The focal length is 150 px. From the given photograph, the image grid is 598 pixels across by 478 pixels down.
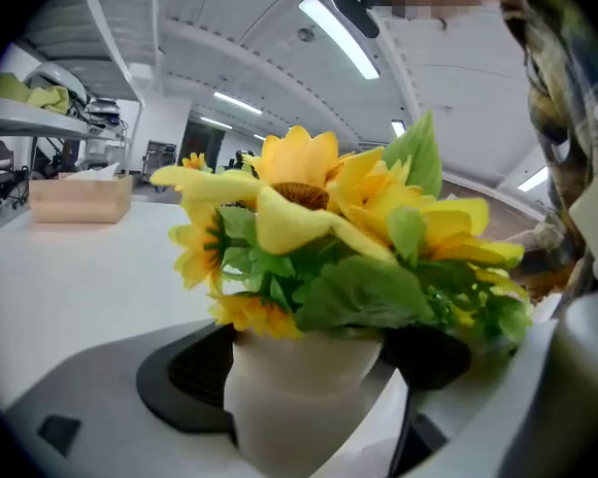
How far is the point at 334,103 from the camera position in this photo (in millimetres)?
2650

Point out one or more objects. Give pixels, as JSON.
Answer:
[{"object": "white flower pot", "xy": [289, 389]}]

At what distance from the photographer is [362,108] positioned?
2.470m

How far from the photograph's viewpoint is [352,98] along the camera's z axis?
2267 millimetres

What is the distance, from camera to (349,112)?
2.817 m
